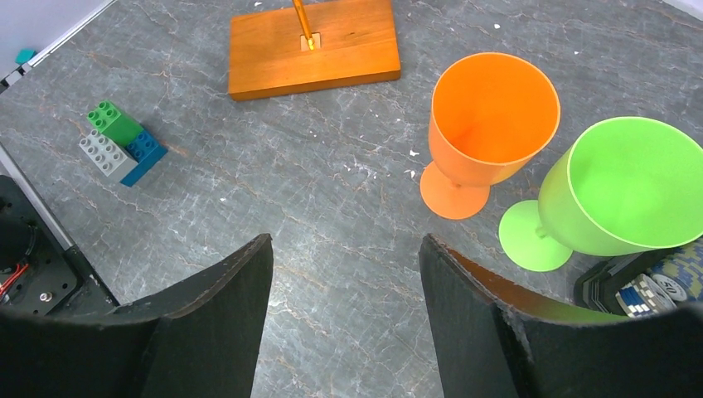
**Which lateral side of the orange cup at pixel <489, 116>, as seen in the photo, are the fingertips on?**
left

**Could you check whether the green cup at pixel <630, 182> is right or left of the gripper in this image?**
right

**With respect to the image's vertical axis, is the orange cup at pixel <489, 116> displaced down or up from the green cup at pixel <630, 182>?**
up

